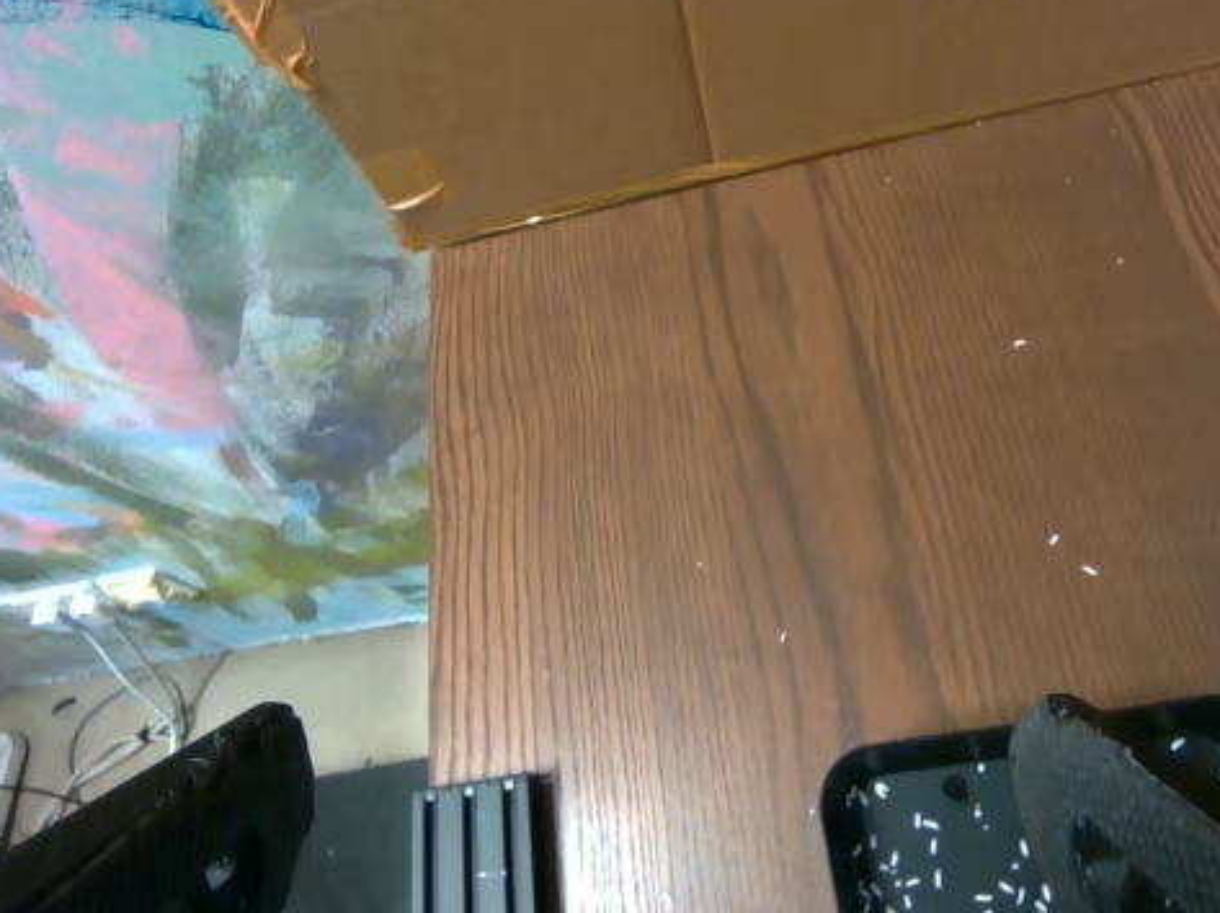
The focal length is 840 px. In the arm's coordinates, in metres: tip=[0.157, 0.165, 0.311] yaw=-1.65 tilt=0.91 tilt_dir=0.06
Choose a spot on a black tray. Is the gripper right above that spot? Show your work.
Black tray: pixel (927, 844)
Going straight down, the gripper lands at: (774, 824)
Error right in the picture: about 0.066 m
Error up in the picture: about -0.009 m
Picture right, in the arm's axes = (cos(yaw), sin(yaw)) = (cos(-1.65), sin(-1.65)) = (-0.079, -0.997)
Picture up, in the arm's axes = (-sin(yaw), cos(yaw)) = (0.997, -0.079)
Move = error right * picture right + error up * picture up = 0.066 * (-0.079, -0.997) + (-0.009) * (0.997, -0.079) = (-0.014, -0.065) m
New position = tip + move = (0.157, 0.165) + (-0.014, -0.065) = (0.143, 0.100) m
Distance to move = sqrt((-0.014)^2 + (-0.065)^2) = 0.066 m
Lined up (within 0.02 m)? 0.066 >= 0.02, so no
